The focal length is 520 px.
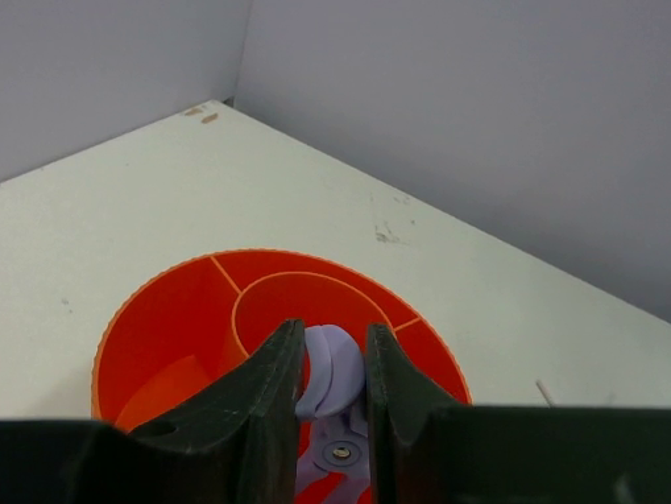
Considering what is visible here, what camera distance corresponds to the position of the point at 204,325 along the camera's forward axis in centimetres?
24.1

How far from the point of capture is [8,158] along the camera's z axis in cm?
37.2

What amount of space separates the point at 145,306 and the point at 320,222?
25.9 centimetres

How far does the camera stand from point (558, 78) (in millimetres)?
488

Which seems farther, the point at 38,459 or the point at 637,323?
the point at 637,323

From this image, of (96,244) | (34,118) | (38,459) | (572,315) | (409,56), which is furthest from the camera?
(409,56)

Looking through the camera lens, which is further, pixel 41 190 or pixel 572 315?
pixel 572 315

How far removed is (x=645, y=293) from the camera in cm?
53.9

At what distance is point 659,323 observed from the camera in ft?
1.639

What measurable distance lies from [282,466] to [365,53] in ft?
1.695

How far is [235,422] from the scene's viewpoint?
7.7cm

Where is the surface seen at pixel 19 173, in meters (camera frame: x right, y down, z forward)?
(-0.232, -0.057, 0.386)

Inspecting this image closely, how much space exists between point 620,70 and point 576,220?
0.493 ft

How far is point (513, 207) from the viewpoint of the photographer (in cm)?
55.5

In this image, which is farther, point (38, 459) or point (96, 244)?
point (96, 244)

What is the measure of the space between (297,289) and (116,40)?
31.4 centimetres

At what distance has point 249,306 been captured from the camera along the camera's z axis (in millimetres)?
208

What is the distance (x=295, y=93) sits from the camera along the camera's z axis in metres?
0.597

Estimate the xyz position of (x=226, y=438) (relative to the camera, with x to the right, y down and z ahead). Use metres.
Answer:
(-0.014, 0.023, 0.063)

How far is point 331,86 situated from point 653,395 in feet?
1.424

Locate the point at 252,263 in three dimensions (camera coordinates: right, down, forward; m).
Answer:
(-0.038, 0.005, 0.239)

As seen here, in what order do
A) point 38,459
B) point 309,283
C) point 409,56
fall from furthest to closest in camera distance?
point 409,56, point 309,283, point 38,459

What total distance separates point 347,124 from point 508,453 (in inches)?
22.75
